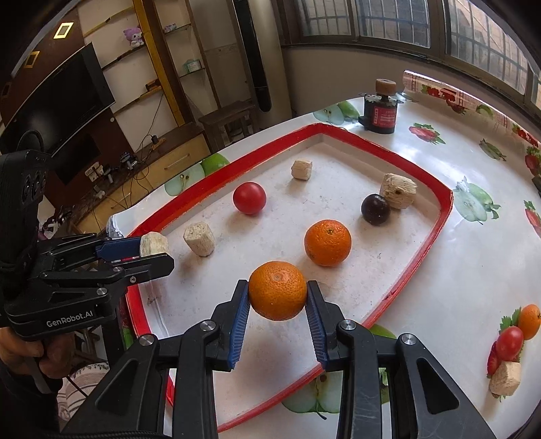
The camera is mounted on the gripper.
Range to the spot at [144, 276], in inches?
Somewhere near 5.0 in.

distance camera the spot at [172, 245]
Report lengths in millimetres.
204 mm or so.

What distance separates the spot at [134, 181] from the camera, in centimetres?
132.3 cm from the camera.

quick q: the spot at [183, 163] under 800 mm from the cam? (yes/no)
no

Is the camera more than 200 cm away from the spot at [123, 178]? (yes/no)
no

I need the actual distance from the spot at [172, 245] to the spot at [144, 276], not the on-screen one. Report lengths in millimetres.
82 mm or so.

